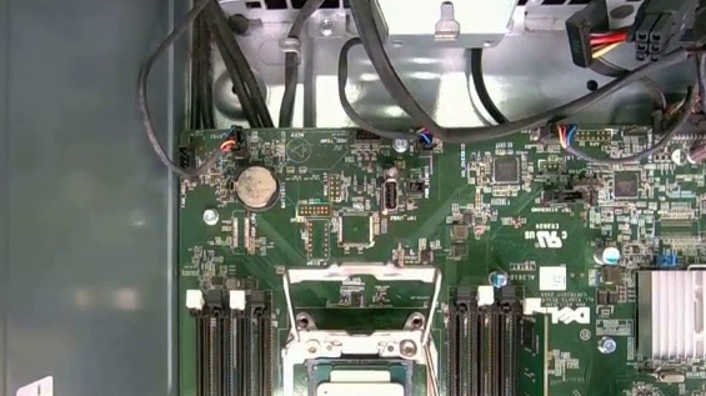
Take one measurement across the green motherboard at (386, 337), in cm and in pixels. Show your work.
Real size ~ 22.6 cm
Endpoints: (180, 336), (638, 339)
Apparent size = sqrt((638 - 180)**2 + (339 - 336)**2) = 458 px
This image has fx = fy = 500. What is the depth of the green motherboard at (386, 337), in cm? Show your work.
Distance from the camera = focal length * real size / apparent size = 500 * 22.6 / 458 = 24.7 cm
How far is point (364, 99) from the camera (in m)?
0.26
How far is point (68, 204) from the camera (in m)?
0.15
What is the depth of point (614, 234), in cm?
24.0
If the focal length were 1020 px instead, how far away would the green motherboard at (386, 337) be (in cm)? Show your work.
Distance from the camera = focal length * real size / apparent size = 1020 * 22.6 / 458 = 50.3 cm
